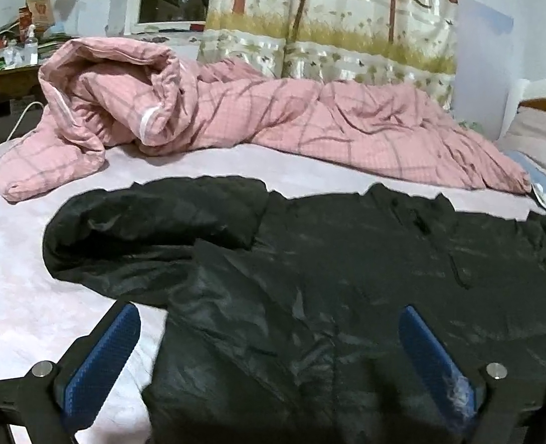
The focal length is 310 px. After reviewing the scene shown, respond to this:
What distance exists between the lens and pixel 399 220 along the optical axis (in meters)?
0.41

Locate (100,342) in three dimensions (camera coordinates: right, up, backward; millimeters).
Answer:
(-53, -37, -79)

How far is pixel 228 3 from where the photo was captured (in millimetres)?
1059

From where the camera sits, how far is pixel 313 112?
74.1cm

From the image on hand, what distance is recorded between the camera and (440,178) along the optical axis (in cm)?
64.4

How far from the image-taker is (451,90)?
49.24 inches

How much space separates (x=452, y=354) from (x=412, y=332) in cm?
2.5

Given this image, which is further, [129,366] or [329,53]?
[329,53]

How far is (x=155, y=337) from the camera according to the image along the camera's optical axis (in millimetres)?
205

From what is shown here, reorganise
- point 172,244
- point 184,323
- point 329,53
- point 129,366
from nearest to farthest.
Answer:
point 184,323
point 129,366
point 172,244
point 329,53

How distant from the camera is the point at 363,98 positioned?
0.83 metres

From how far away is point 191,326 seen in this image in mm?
152

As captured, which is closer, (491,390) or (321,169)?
(491,390)

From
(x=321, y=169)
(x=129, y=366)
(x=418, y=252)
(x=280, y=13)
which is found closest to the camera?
(x=129, y=366)

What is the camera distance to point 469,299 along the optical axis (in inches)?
10.27

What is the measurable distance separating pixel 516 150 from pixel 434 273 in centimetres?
102.4

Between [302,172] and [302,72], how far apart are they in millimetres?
840

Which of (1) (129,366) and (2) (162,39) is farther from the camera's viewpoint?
(2) (162,39)

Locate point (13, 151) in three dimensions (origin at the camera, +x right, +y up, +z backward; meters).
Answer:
(-0.497, 0.131, -0.424)

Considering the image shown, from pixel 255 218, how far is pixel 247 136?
448mm

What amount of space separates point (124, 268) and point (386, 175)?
0.58 m

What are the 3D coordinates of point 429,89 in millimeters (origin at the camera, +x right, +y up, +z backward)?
(742, 621, -1225)

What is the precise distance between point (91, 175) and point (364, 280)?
0.46 meters
